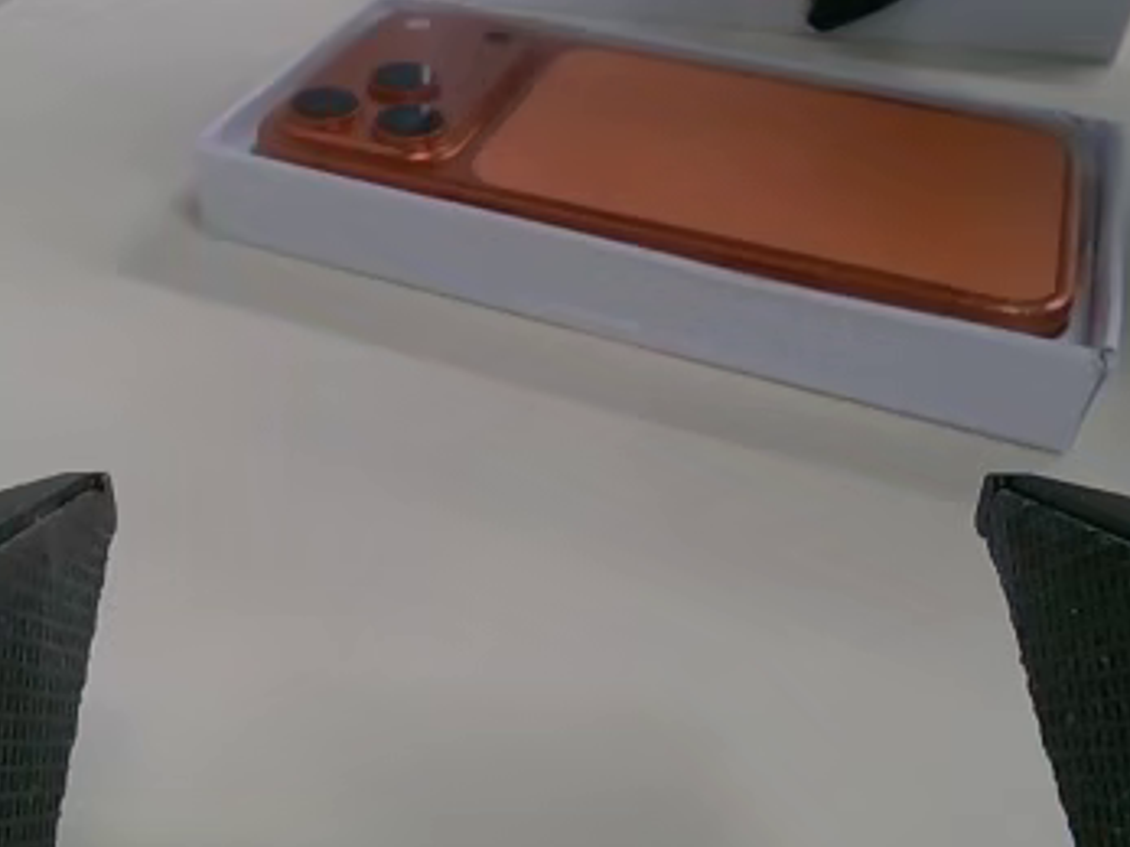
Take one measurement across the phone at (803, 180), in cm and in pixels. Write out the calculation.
Real size: about 15.6 cm
Endpoints: (306, 78), (1081, 237)
Apparent size = sqrt((1081 - 306)^2 + (237 - 78)^2) = 791 px
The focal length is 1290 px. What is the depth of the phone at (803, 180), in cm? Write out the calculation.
Depth = focal length * real size / apparent size = 1290 * 15.6 / 791 = 25.4 cm
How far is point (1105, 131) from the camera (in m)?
0.265
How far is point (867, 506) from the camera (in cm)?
20.8
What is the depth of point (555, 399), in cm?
22.9
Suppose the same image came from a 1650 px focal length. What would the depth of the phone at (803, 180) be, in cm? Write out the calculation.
Depth = focal length * real size / apparent size = 1650 * 15.6 / 791 = 32.5 cm
